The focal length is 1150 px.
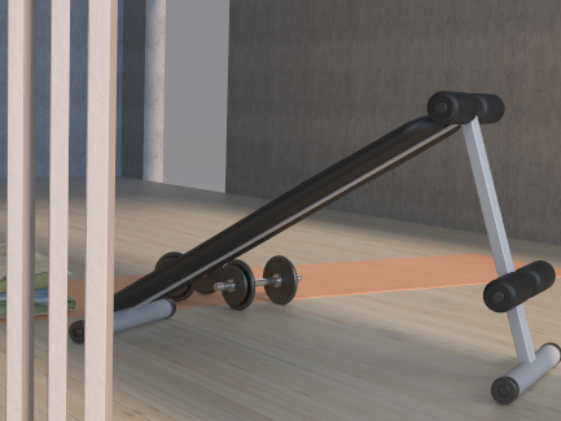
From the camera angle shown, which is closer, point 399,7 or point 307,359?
point 307,359

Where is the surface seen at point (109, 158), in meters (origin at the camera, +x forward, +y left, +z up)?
(0.86, 0.13, 0.04)

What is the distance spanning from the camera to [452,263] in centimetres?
523

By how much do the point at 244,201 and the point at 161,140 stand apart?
2.21 m

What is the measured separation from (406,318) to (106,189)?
10.1 feet

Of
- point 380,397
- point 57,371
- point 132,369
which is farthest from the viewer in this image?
point 132,369

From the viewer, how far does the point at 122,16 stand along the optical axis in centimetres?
1037

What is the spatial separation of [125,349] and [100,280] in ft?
8.02

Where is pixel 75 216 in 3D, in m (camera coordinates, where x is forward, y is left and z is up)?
(6.83, 1.22, -0.04)

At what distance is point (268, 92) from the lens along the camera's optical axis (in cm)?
837

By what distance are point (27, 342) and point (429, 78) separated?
618cm

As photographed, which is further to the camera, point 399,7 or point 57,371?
point 399,7

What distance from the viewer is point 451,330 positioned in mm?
3663

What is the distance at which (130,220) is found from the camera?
6693 millimetres

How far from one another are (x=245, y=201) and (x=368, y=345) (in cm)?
486

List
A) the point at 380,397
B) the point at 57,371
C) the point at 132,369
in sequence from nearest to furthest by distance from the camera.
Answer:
1. the point at 57,371
2. the point at 380,397
3. the point at 132,369

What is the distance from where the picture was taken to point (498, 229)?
116 inches

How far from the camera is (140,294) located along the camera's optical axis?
3301 mm

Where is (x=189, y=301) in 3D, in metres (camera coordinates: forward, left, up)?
(4.06, 0.32, -0.32)

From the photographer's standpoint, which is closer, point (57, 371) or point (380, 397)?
point (57, 371)

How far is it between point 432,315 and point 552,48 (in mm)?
2608

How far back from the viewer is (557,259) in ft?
18.0

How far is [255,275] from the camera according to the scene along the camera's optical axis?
4706 millimetres
